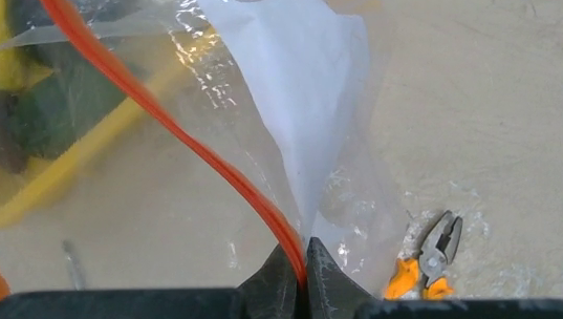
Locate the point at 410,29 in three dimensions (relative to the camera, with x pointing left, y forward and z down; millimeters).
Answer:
(-112, 383, -112)

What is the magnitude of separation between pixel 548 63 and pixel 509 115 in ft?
0.20

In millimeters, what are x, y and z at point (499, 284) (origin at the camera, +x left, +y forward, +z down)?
(-169, 348, 97)

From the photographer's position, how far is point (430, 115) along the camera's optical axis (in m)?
0.37

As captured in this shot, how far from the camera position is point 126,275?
14.08 inches

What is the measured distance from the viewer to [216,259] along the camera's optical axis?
35.8 centimetres

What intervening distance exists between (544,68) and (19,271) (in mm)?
456

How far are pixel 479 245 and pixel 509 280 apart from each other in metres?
0.03

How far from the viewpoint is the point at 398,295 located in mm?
336

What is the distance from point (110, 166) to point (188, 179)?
0.206ft

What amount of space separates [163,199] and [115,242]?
48 millimetres

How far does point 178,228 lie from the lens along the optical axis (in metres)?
0.36

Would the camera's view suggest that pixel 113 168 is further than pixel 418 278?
Yes

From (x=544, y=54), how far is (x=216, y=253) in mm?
323

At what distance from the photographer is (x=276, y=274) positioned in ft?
0.34

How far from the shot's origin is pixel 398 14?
0.39 metres

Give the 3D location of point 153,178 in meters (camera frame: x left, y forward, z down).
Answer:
(0.101, 0.369, 0.015)

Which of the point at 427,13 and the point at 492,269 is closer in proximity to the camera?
the point at 492,269

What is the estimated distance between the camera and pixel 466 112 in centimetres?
37.0

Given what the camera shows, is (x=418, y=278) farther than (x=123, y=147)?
No

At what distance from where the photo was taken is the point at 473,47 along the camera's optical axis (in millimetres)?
379
